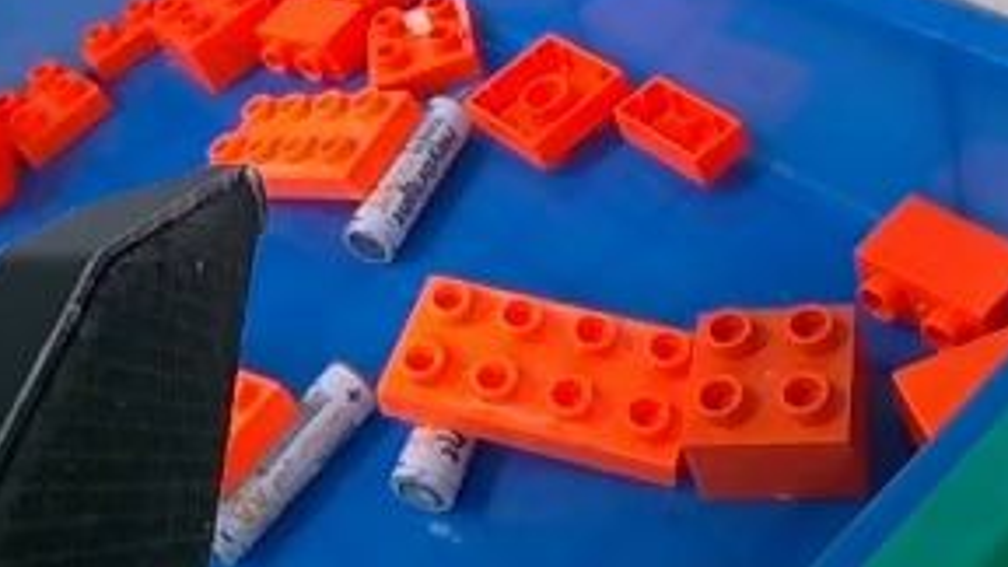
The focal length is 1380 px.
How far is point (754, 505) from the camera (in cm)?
25.1
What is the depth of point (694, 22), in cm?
31.0
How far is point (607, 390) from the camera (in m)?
0.27
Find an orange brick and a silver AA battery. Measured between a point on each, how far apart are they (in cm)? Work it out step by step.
Orange brick: at (512, 369), depth ≈ 26.8 cm
Silver AA battery: at (411, 183), depth ≈ 33.6 cm
Difference in the image plane ≈ 4.2 cm
Depth difference = 33.6 - 26.8 = 6.8 cm
Distance = sqrt(difference in the image plane^2 + depth difference^2) = sqrt(4.2^2 + 6.8^2) = 8.0 cm
